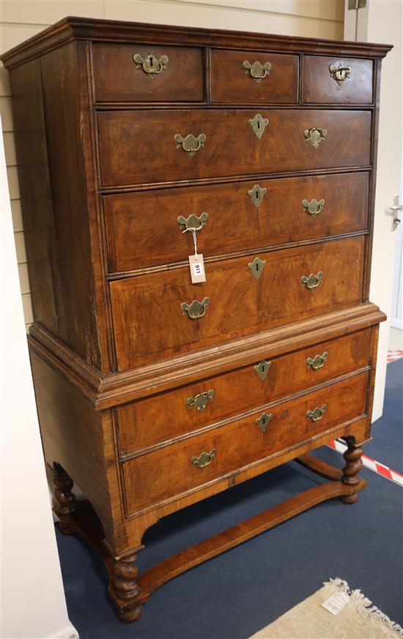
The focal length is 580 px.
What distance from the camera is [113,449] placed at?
1.74 metres

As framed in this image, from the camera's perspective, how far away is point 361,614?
1959mm

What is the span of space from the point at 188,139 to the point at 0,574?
4.47ft

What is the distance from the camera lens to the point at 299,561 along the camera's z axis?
220 centimetres

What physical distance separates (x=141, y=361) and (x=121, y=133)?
0.65 metres

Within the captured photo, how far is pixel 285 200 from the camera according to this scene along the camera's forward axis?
1.92 meters

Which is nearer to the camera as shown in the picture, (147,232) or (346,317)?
(147,232)

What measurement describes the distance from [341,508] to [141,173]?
170 cm

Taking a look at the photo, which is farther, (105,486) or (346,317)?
(346,317)

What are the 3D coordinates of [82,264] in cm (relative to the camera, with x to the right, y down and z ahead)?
(-34, -16, 165)

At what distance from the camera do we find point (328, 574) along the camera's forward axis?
2.13 meters

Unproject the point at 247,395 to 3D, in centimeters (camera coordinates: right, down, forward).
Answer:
(16, 26, 200)

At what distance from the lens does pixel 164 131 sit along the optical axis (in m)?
1.62

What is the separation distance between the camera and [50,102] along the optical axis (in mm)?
1661

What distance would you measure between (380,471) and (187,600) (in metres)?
1.17

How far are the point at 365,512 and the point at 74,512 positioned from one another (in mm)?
1225

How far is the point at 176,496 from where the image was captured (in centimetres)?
192

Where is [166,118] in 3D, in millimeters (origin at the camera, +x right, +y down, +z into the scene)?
(-97, -560, 1612)

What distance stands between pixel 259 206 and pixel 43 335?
88cm

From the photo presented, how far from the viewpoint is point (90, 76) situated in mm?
1465

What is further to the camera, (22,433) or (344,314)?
(344,314)
